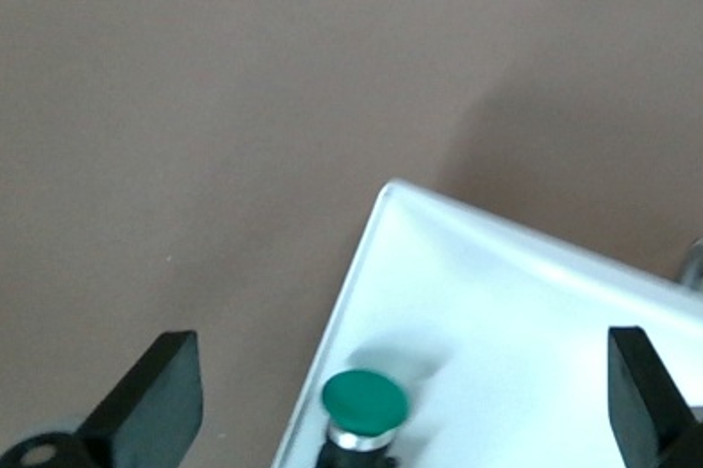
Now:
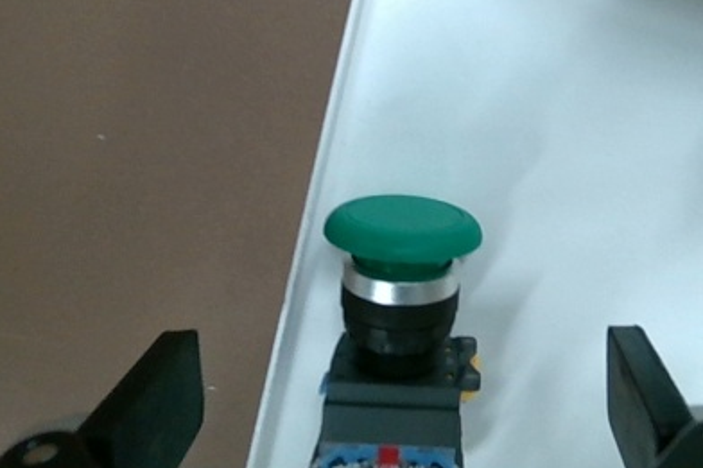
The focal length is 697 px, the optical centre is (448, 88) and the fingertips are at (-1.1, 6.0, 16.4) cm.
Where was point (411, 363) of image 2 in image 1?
out of view
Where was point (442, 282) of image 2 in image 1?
[383, 436]
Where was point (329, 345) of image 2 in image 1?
[313, 452]
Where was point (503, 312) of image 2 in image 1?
[418, 444]
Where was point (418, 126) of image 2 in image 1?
[384, 334]
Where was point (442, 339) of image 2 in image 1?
[379, 466]
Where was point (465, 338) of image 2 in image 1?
[393, 458]
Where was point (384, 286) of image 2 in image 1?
[350, 436]
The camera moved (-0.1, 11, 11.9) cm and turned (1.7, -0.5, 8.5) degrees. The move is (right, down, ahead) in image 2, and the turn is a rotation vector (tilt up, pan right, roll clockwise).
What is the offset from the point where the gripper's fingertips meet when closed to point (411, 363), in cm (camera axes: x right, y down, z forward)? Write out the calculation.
In image 1: out of view, so can't triangulate
Depth by eye ≈ 16.4 cm
Right of the camera = (x - centre x) · depth / focal length = (411 - 448) · 16.4 / 697 = -0.9 cm
Down from the camera = (y - centre y) · depth / focal length = (363 - 88) · 16.4 / 697 = 6.5 cm
From the fingertips = (right, down, depth) - fingertips = (-0.9, 6.5, 16.4) - (-1.1, 6.0, 16.4) = (0.2, 0.5, 0.0) cm
Between the fingers? yes
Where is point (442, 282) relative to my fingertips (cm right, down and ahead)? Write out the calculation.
In image 1: (383, 436)
Lens distortion: small
Corrected for the turn = (383, 436) rotated by (-1.7, 0.5, -8.5) degrees = (443, 467)
Parallax in y = 467 - 282 = 185 px
Pixels from centre = 467 - 88 = 379 px
Depth = (focal length · move down - pixels from centre · move ahead) / parallax = (697 · 11 - 379 · 11.9) / 185 = (7667 - 4510.1) / 185 = 3156.9 / 185 = 17.1 cm
Right of the camera = (x - centre x) · depth / focal length = (442 - 448) · 17.1 / 697 = -0.1 cm
Down from the camera = (y - centre y) · depth / focal length = (282 - 88) · 17.1 / 697 = 4.8 cm
From the fingertips = (right, down, depth) - fingertips = (-0.1, 4.8, 17.1) - (-1.1, 6.0, 16.4) = (1.0, -1.2, 0.7) cm
Between the fingers? maybe
